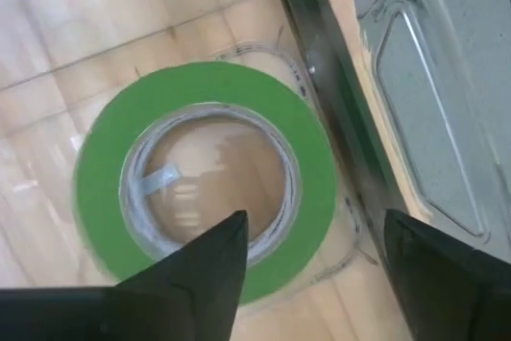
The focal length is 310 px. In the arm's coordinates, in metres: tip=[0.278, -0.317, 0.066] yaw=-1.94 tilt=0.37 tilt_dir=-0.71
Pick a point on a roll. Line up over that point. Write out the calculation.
Roll: pixel (206, 178)
Spot straight below the gripper: (291, 200)
Offset right in the image ≈ -0.048 m
Offset up in the image ≈ 0.014 m
Image right, in the arm's axes = (cos(yaw), sin(yaw)) = (cos(-1.94), sin(-1.94)) = (-0.361, -0.933)
Image up, in the arm's axes = (-sin(yaw), cos(yaw)) = (0.933, -0.361)
Move = offset right × image right + offset up × image up = -0.048 × (-0.361, -0.933) + 0.014 × (0.933, -0.361) = (0.030, 0.040) m
Goal = tip + move = (0.278, -0.317) + (0.030, 0.040) = (0.308, -0.277) m
Distance to move = √(0.030² + 0.040²) = 0.050 m
Lined up to begin with (within 0.02 m)? 0.050 ≥ 0.02, so no
